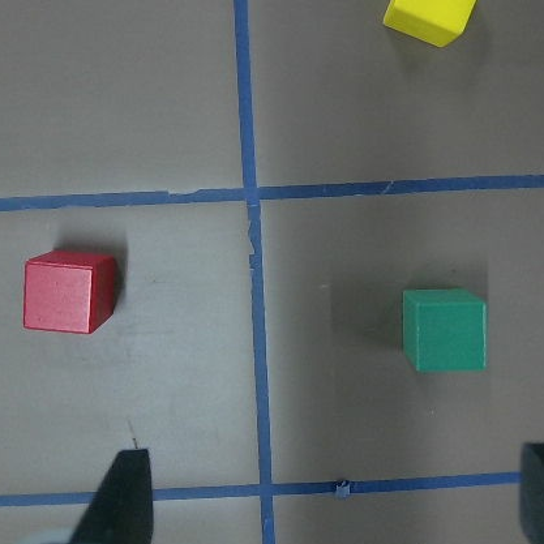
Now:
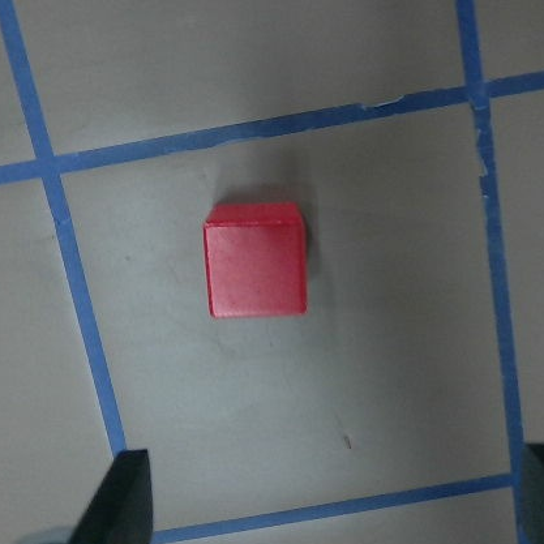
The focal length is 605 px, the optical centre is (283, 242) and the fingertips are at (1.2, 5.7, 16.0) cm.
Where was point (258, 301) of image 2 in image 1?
[58, 320]
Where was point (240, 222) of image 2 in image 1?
[55, 263]
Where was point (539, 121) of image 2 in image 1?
[295, 221]
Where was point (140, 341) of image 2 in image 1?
out of view
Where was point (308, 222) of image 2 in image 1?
[120, 271]
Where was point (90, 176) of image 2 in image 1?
out of view
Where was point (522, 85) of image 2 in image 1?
[284, 193]
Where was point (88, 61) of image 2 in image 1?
out of view
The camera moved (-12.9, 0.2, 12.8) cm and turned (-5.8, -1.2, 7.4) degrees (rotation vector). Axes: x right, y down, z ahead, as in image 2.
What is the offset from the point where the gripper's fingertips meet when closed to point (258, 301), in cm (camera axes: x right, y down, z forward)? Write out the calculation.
In image 1: (58, 320)
Lens distortion: small
With the camera's turn undone = (58, 320) rotated by (5.8, 1.2, -7.4) degrees = (82, 285)
Parallax in x = 82 − 258 = -176 px
Pixels from centre = 82 − 283 = -201 px
Depth = (focal length × move right − pixels from centre × move ahead) ÷ parallax = (605 × (-12.9) − (-201) × 12.8) ÷ (-176) = (-7804.5 − (-2572.8)) ÷ (-176) = -5231.7 ÷ (-176) = 29.7 cm
Right of the camera = (x − centre x) × depth ÷ focal length = (258 − 283) × 29.7 ÷ 605 = -1.2 cm
Down from the camera = (y − centre y) × depth ÷ focal length = (301 − 242) × 29.7 ÷ 605 = 2.9 cm
Offset = (right, down, depth) − fingertips = (-1.2, 2.9, 29.7) − (1.2, 5.7, 16.0) = (-2.4, -2.8, 13.7) cm
If I closed now, would that point be between the fingertips? no
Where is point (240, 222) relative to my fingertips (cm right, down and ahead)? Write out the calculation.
In image 1: (55, 263)
Lens distortion: small
With the camera's turn undone = (55, 263) rotated by (5.8, 1.2, -7.4) degrees = (70, 230)
Parallax in x = 70 − 240 = -170 px
Pixels from centre = 70 − 283 = -213 px
Depth = (focal length × move right − pixels from centre × move ahead) ÷ parallax = (605 × (-12.9) − (-213) × 12.8) ÷ (-170) = (-7804.5 − (-2726.4)) ÷ (-170) = -5078.1 ÷ (-170) = 29.9 cm
Right of the camera = (x − centre x) × depth ÷ focal length = (240 − 283) × 29.9 ÷ 605 = -2.1 cm
Down from the camera = (y − centre y) × depth ÷ focal length = (222 − 242) × 29.9 ÷ 605 = -1.0 cm
Offset = (right, down, depth) − fingertips = (-2.1, -1.0, 29.9) − (1.2, 5.7, 16.0) = (-3.3, -6.7, 13.9) cm
If I closed now, would that point be between the fingertips? no
